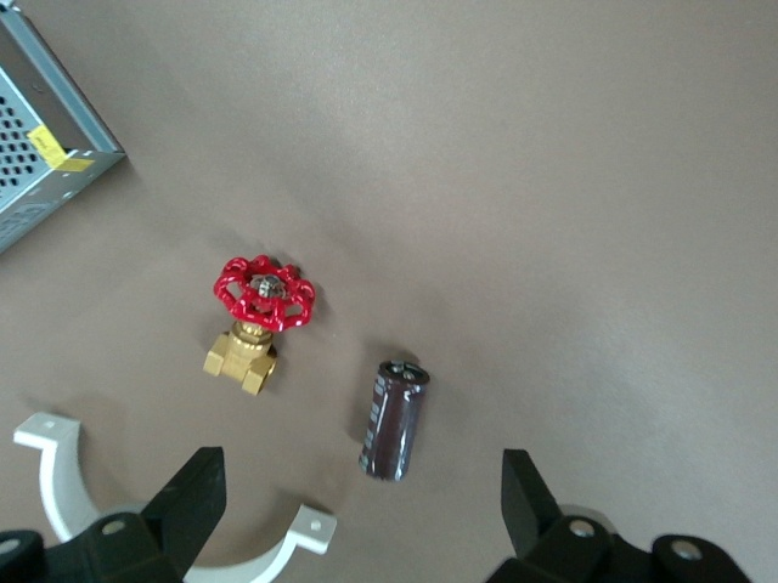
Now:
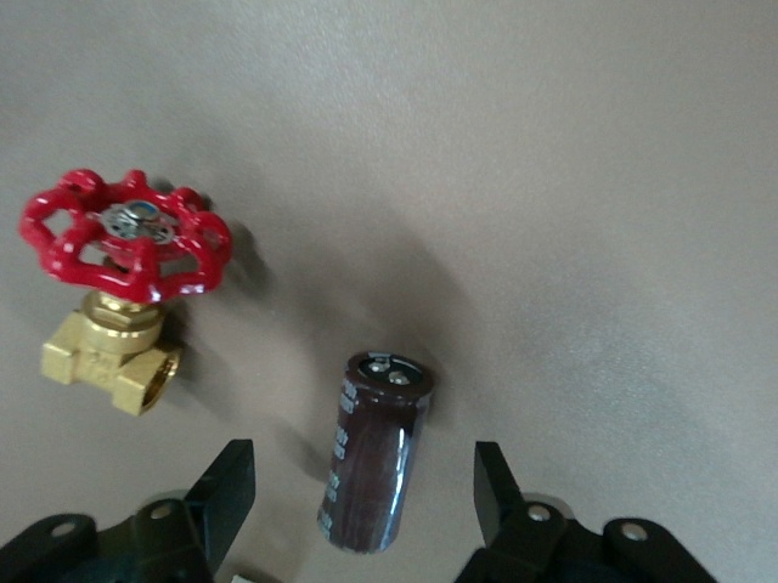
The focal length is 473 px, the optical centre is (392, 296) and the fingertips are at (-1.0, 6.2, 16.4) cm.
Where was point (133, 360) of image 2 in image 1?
[255, 362]
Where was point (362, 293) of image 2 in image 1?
[389, 323]
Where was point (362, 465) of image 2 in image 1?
[385, 426]
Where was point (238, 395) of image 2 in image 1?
[312, 384]
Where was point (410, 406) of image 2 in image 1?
[416, 392]
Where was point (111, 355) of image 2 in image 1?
[244, 359]
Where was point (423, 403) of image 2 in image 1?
[424, 391]
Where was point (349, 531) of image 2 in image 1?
[378, 465]
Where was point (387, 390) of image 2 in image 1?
[402, 382]
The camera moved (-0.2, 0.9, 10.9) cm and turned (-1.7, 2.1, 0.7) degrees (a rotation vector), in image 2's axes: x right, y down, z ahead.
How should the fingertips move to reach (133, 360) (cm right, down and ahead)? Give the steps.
Same point in image 1: (255, 362)
Lens distortion: small
With the camera's turn undone = (255, 362) rotated by (1.7, -2.1, -0.7) degrees = (237, 350)
Disparity in x = 237 - 133 = 104 px
Pixels from centre = 237 - 392 = -155 px
Depth = (focal length · move right - pixels from centre · move ahead) / disparity = (473 · (-0.2) - (-155) · 10.9) / 104 = (-94.6 - (-1689.5)) / 104 = 1594.9 / 104 = 15.3 cm
Right of the camera = (x - centre x) · depth / focal length = (133 - 392) · 15.3 / 473 = -8.4 cm
Down from the camera = (y - centre y) · depth / focal length = (360 - 296) · 15.3 / 473 = 2.1 cm
From the fingertips = (right, down, depth) - fingertips = (-8.4, 2.1, 15.3) - (-1.0, 6.2, 16.4) = (-7.4, -4.1, -1.1) cm
Between the fingers? no
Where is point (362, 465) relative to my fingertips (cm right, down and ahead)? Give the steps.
Same point in image 1: (385, 426)
Lens distortion: small
With the camera's turn undone = (385, 426) rotated by (1.7, -2.1, -0.7) degrees = (369, 411)
Disparity in y = 411 - 465 = -54 px
Pixels from centre = 411 - 296 = 115 px
Depth = (focal length · move down - pixels from centre · move ahead) / disparity = (473 · 0.9 - 115 · 10.9) / (-54) = (425.7 - 1253.5) / (-54) = -827.8 / (-54) = 15.3 cm
Right of the camera = (x - centre x) · depth / focal length = (362 - 392) · 15.3 / 473 = -1.0 cm
Down from the camera = (y - centre y) · depth / focal length = (465 - 296) · 15.3 / 473 = 5.5 cm
From the fingertips = (right, down, depth) - fingertips = (-1.0, 5.5, 15.3) - (-1.0, 6.2, 16.4) = (0.0, -0.7, -1.1) cm
Between the fingers? yes
